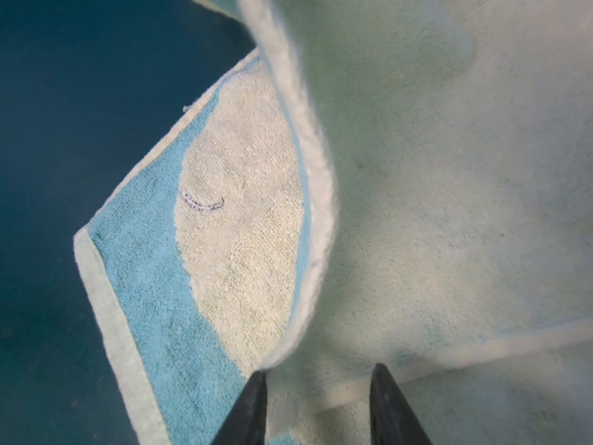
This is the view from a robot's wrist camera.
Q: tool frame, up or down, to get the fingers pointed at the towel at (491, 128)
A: up
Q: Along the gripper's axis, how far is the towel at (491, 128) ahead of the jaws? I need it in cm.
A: 6.2 cm
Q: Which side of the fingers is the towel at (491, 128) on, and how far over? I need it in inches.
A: right by 3.2 in
